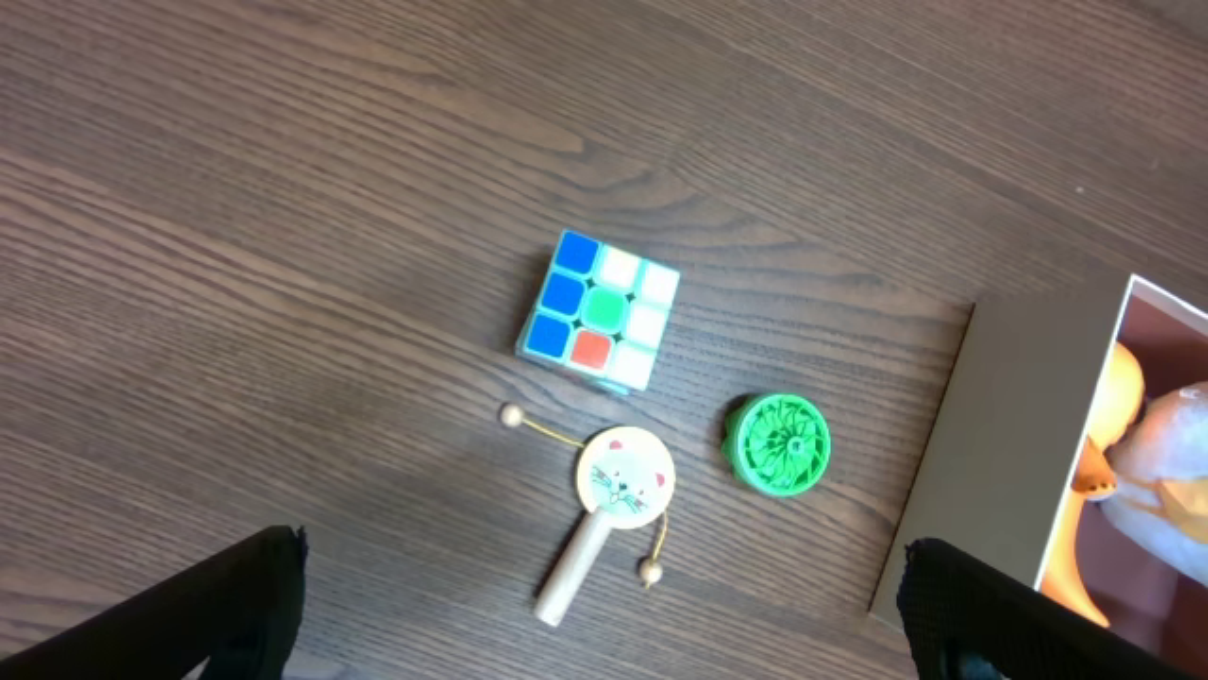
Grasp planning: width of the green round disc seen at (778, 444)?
I'd estimate 5.6 cm.
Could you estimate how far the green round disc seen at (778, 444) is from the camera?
30.9 cm from the camera.
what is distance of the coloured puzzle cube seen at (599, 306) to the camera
26.3 cm or so.
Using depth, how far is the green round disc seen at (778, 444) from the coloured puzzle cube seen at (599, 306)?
About 12.1 cm.
